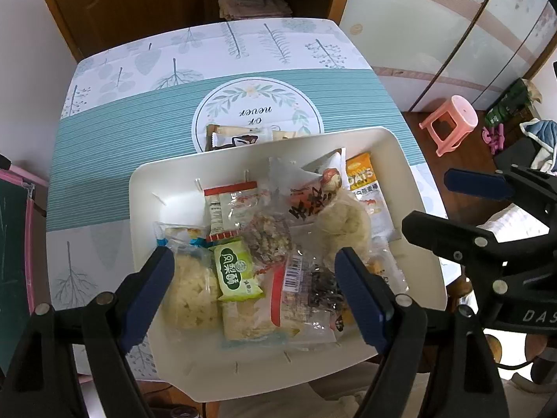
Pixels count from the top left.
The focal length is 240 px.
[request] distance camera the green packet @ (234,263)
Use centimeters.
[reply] 24.6 centimeters
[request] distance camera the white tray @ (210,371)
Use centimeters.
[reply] 21.9 centimeters
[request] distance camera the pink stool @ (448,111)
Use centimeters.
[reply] 98.4 centimeters
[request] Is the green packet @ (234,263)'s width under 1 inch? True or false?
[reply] False
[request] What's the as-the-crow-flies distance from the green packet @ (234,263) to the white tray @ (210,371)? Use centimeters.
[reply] 14.1 centimeters
